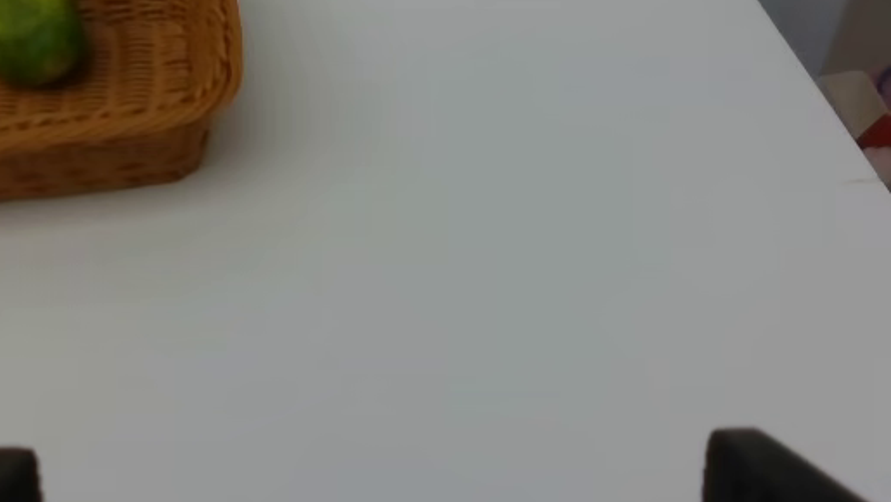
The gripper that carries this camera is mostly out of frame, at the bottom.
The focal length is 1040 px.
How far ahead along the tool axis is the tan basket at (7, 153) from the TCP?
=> 357 mm
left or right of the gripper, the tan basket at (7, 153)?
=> left
